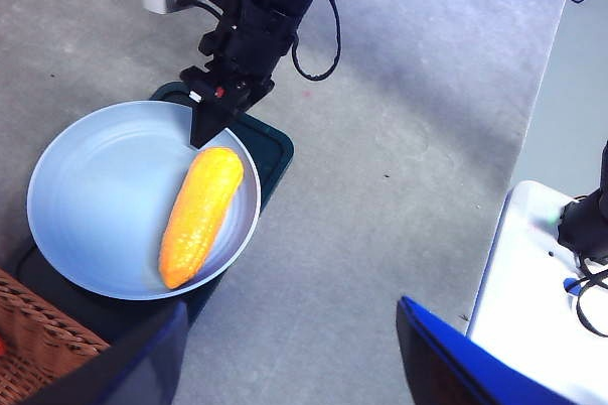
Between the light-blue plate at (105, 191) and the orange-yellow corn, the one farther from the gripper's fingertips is the light-blue plate.
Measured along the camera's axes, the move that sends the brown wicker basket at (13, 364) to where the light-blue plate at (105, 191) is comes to 3.6 centimetres right, 13.6 centimetres up and 8.6 centimetres forward.
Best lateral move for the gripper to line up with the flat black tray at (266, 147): left.
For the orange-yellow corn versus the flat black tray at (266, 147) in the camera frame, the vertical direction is down.
